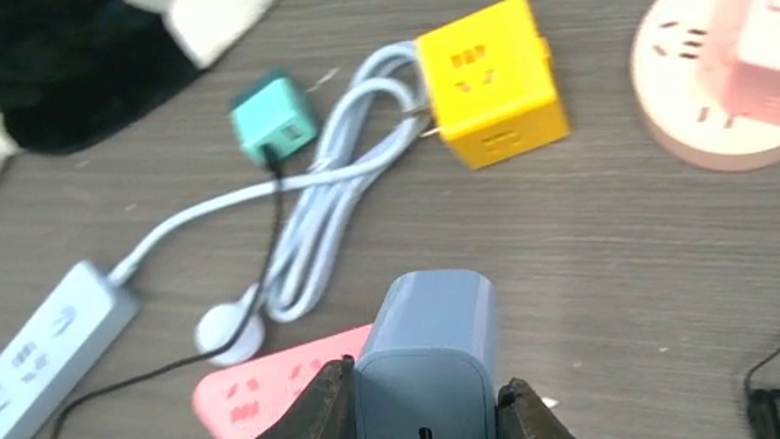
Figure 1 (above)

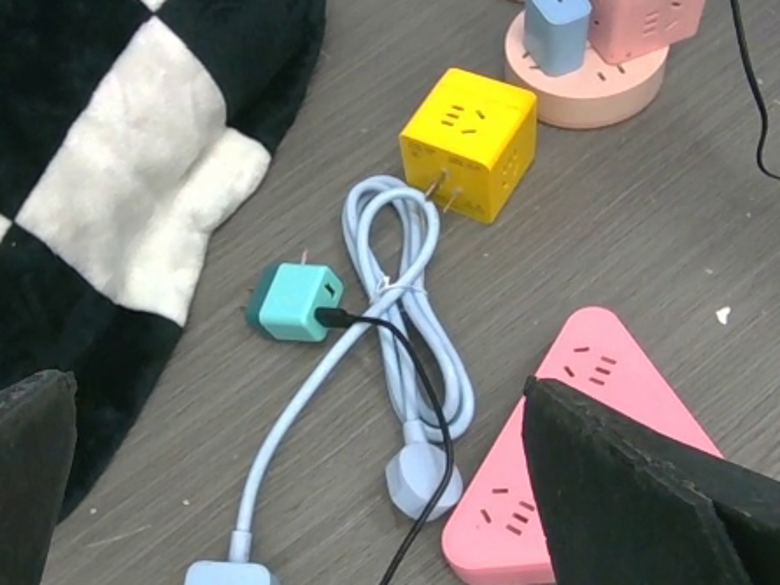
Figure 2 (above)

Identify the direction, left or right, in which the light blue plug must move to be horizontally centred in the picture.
left

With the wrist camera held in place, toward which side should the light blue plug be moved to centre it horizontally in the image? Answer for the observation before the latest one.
right

